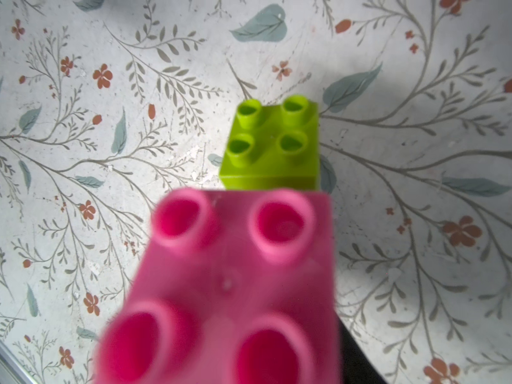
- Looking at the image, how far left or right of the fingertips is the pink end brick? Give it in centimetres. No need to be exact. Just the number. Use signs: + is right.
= -1
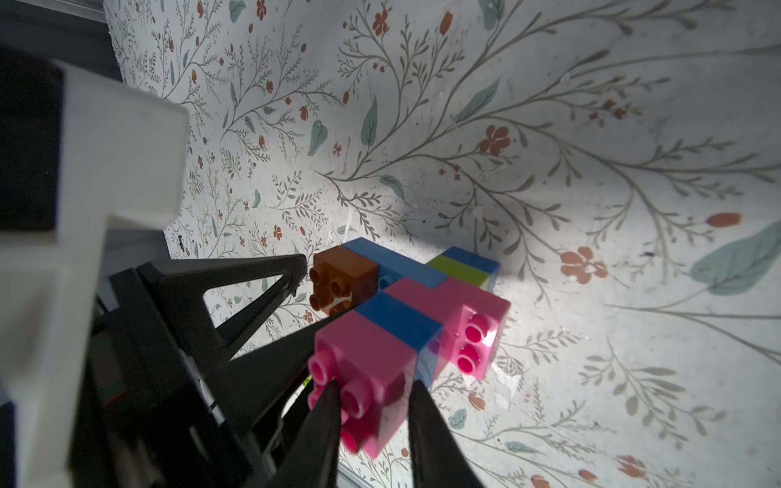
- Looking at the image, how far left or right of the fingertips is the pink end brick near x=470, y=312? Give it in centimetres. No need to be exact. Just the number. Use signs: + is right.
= 4
